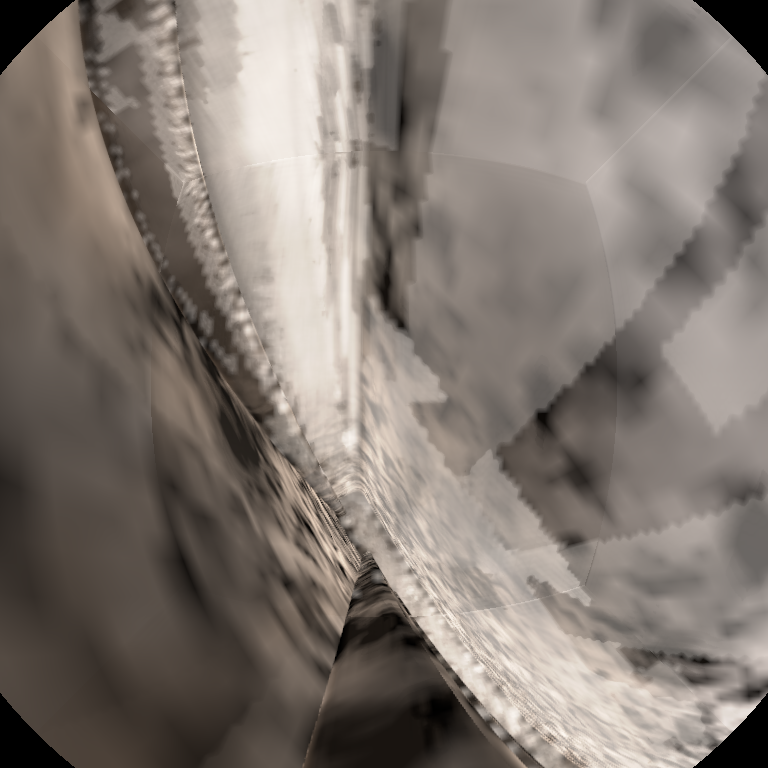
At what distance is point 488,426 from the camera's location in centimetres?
9.6

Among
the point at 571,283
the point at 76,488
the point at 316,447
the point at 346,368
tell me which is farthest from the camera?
the point at 316,447

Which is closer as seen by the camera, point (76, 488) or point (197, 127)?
point (76, 488)

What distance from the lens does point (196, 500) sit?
4.6cm

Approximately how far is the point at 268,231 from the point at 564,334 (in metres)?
0.11

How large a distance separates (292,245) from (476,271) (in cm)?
8.7

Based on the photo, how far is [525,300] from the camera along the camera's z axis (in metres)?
0.06

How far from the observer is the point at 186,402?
66mm

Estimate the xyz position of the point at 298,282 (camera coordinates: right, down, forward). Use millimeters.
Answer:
(-42, -50, 138)

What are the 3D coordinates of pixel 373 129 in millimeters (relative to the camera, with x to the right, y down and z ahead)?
(-3, -83, 72)

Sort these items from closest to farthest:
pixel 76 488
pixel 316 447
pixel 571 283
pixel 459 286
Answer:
pixel 76 488
pixel 571 283
pixel 459 286
pixel 316 447

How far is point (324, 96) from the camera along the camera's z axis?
0.07 metres

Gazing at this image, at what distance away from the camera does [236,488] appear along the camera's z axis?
0.07 m

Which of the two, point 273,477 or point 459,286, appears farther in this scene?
point 273,477

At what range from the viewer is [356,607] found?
0.08 meters

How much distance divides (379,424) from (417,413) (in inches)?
3.28

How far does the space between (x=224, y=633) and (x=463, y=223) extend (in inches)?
3.75

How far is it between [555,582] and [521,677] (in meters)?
0.29

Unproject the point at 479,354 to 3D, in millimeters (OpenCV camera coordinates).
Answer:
(28, -9, 85)

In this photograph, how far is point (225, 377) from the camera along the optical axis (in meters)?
0.10

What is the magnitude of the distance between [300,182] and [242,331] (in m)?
0.06

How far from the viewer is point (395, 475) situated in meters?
0.26

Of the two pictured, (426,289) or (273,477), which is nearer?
(426,289)
